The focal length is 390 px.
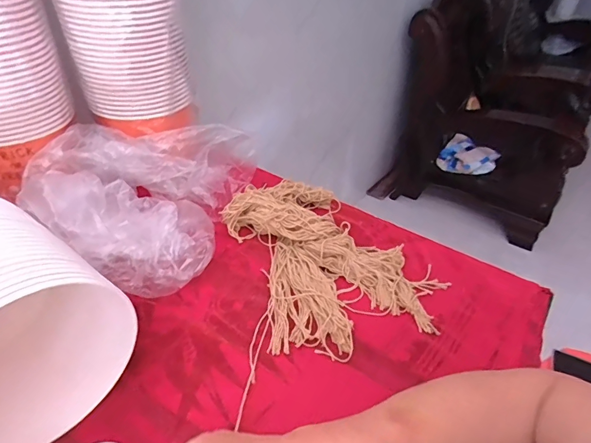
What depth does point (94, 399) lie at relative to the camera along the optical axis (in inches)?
14.55

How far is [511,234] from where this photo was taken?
5.696ft

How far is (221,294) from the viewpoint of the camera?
48.4 centimetres

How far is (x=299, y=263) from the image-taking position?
51.2cm

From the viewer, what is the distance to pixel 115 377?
382mm

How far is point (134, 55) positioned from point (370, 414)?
0.539 meters

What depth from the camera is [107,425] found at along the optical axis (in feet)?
1.162

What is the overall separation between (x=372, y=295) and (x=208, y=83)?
160.3 cm

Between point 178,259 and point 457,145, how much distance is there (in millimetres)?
1608

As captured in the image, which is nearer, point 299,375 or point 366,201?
point 299,375

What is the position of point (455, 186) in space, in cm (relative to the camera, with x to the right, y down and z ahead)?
(76.5, -16.6, 185.3)

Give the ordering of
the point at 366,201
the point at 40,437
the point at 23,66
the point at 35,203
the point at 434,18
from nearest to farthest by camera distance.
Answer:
1. the point at 40,437
2. the point at 35,203
3. the point at 23,66
4. the point at 434,18
5. the point at 366,201

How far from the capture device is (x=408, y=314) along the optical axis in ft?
1.509

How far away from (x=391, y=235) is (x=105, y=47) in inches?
19.13

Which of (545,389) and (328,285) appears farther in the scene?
(328,285)

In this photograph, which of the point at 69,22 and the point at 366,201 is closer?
the point at 69,22

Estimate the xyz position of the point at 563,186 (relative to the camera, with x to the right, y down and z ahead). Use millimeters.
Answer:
(1062, -140, 1533)

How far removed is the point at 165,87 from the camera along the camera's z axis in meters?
0.575

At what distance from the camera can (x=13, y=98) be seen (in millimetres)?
492

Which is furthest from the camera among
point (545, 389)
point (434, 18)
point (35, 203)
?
point (434, 18)

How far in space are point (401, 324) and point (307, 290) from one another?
0.117 metres

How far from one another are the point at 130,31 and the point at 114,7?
3.2 centimetres

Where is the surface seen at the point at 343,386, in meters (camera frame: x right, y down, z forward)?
(0.050, 0.170, 0.396)
